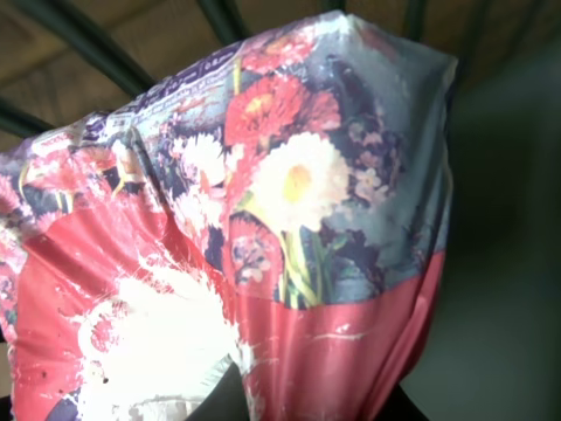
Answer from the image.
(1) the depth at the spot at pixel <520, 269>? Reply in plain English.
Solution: 22 cm, roughly.
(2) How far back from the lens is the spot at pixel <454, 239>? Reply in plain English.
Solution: It's 23 cm away.
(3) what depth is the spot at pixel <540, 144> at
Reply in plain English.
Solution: Roughly 23 cm.
